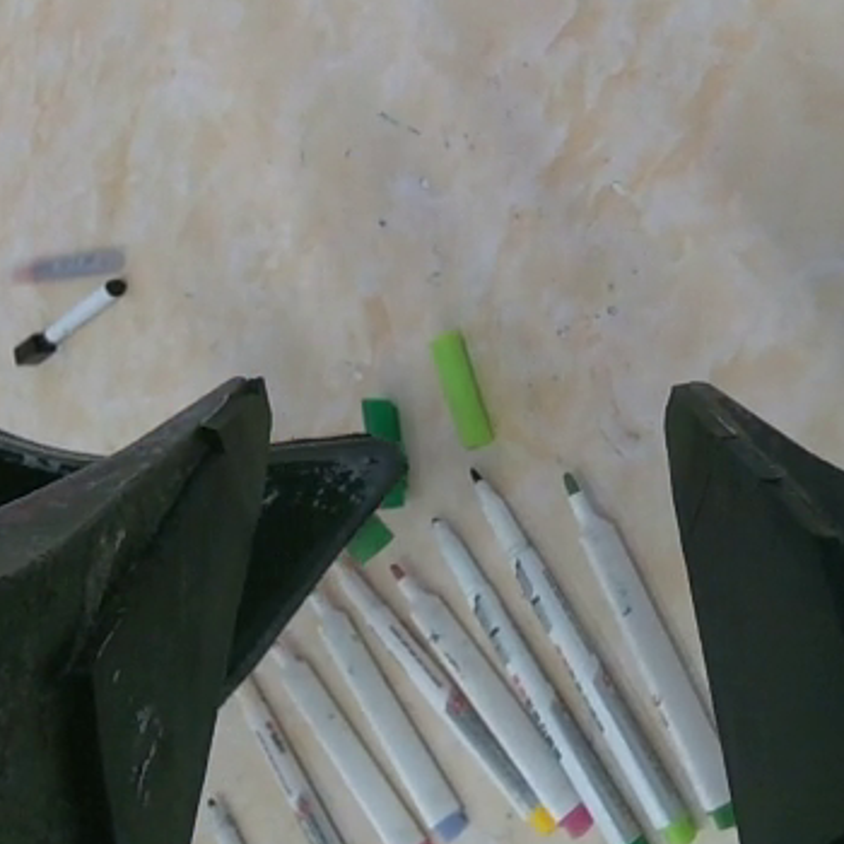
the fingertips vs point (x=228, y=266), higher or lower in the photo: Lower.
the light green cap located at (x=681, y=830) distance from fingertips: 20.3 cm.
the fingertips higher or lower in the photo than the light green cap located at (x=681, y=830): Higher.
